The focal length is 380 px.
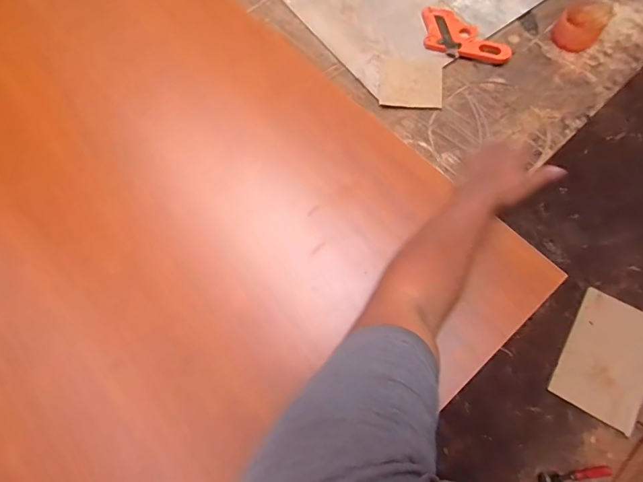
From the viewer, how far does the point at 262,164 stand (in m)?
0.621

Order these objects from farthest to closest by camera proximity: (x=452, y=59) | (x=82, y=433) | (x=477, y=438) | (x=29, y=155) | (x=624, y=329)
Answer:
(x=624, y=329)
(x=477, y=438)
(x=452, y=59)
(x=29, y=155)
(x=82, y=433)

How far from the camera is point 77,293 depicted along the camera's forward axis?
1.792ft

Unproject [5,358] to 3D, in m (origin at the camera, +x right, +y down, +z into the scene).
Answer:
(-0.434, 0.161, 0.503)

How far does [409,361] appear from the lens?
1.003ft

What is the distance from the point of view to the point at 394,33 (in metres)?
0.746

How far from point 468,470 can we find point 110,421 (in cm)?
110.1

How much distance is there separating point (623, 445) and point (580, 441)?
12.0cm

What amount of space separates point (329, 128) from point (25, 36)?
65.6cm

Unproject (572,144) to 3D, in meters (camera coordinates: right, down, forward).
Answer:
(1.021, -0.395, 1.576)

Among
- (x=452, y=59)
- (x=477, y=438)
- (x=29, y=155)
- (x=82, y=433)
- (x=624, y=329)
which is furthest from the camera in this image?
(x=624, y=329)

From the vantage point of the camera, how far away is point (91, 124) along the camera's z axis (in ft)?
2.145

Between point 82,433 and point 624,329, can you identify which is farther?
point 624,329

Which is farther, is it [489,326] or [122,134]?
[122,134]

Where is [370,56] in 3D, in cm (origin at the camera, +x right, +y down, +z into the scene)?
(9.4, -35.8, 73.4)

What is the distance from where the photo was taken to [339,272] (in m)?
0.557

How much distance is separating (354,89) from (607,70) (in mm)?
461

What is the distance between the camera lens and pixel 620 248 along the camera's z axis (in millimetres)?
1444

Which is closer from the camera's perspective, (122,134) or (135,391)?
(135,391)

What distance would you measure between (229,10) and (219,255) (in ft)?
1.489

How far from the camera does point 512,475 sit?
118.6cm

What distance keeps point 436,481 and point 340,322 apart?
32.4cm

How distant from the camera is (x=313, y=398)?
0.247 metres
